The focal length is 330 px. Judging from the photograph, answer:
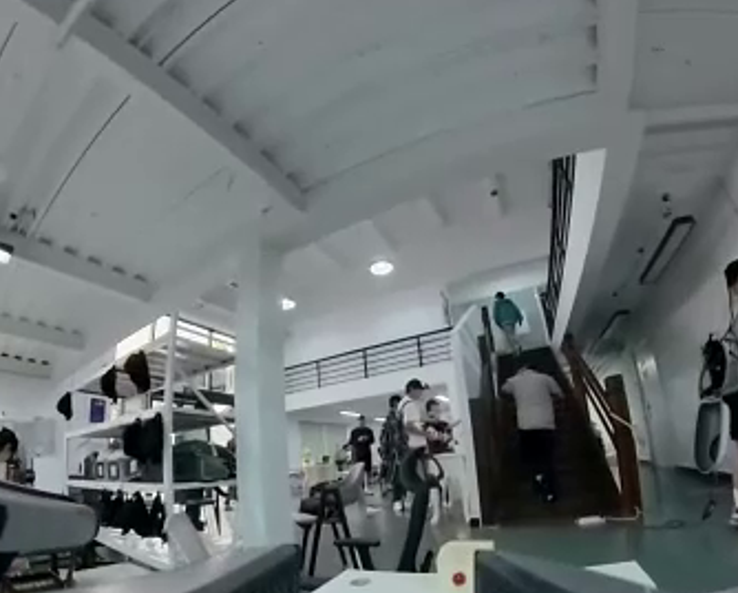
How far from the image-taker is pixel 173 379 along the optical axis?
1.628 metres

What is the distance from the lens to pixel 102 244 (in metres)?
2.484

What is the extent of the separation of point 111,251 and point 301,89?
2156 millimetres

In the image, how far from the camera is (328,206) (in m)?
2.201

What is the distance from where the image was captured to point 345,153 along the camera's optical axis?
2137mm

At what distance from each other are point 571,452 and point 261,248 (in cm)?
384.3

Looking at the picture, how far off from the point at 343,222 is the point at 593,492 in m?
3.471

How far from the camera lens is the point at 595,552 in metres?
1.500

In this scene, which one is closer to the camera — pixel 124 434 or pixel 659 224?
pixel 124 434

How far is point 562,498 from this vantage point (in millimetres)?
2670

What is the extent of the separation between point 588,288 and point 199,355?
3853 mm

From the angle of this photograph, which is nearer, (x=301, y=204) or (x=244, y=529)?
(x=244, y=529)

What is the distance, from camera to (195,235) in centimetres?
264.5

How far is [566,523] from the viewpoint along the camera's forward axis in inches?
88.18

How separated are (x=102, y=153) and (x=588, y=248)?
3.712m

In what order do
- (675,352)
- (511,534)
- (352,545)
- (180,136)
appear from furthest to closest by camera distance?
(675,352)
(511,534)
(180,136)
(352,545)

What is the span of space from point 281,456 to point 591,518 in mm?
2789

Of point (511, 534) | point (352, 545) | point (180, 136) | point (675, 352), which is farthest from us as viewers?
point (675, 352)

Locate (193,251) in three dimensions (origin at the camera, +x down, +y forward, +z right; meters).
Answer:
(-0.447, 2.801, -1.521)

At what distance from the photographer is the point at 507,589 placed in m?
0.058

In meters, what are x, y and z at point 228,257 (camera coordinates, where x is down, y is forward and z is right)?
(-0.334, 2.581, -1.096)

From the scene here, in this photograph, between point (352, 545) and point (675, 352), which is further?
point (675, 352)

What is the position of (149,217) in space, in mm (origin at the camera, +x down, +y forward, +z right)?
(-671, 2364, -1661)
